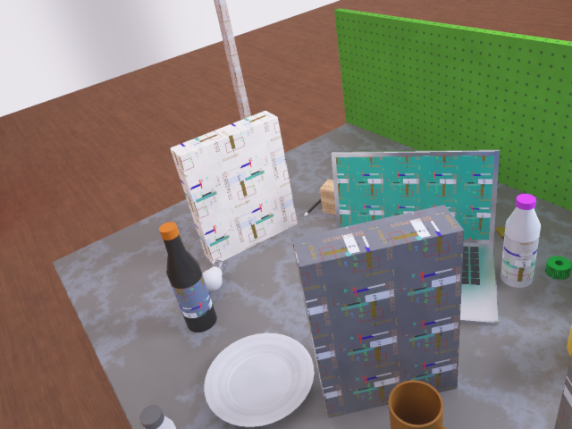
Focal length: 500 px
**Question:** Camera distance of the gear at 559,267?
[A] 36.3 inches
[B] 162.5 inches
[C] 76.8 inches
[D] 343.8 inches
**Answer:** [A] 36.3 inches

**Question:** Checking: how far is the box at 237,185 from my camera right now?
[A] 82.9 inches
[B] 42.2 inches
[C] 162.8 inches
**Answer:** [B] 42.2 inches

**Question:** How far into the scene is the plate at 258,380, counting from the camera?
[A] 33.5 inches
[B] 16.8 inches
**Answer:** [A] 33.5 inches

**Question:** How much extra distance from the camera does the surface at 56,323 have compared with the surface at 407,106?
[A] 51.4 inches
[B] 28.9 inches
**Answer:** [B] 28.9 inches

